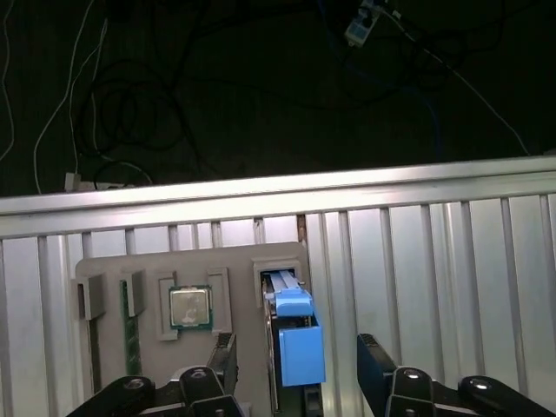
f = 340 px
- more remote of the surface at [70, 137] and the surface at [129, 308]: the surface at [70, 137]
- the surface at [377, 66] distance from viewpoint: 117.7 centimeters
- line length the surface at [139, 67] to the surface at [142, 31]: 12.3 centimeters
